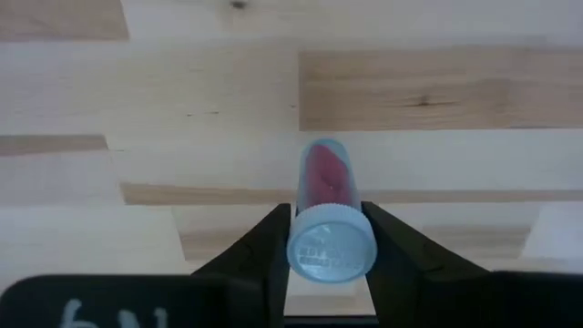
distance camera the spot at pixel (377, 293)
Answer in cm.
=> 9 centimeters.
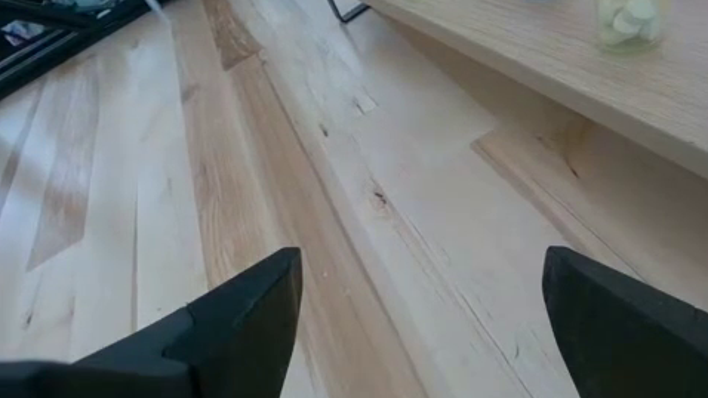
distance camera the spot at pixel (51, 333)
Answer in cm.
=> 29 centimeters.
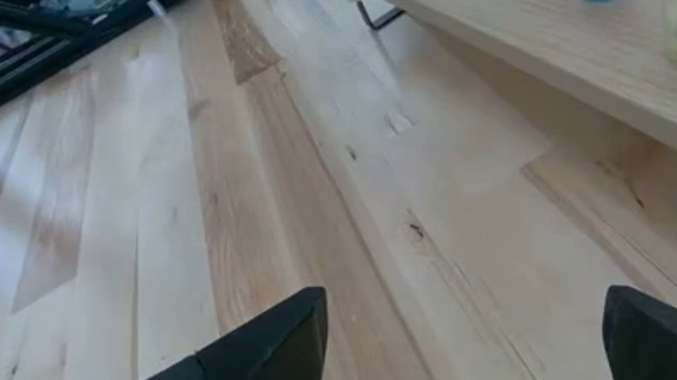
distance camera the spot at pixel (392, 133)
Answer in cm.
=> 31 centimeters.
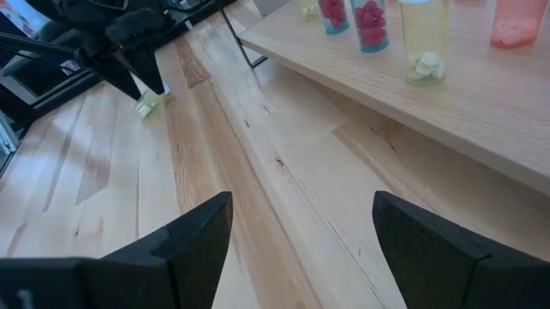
distance camera the spot at pixel (69, 130)
Answer in cm.
=> 51 centimeters.
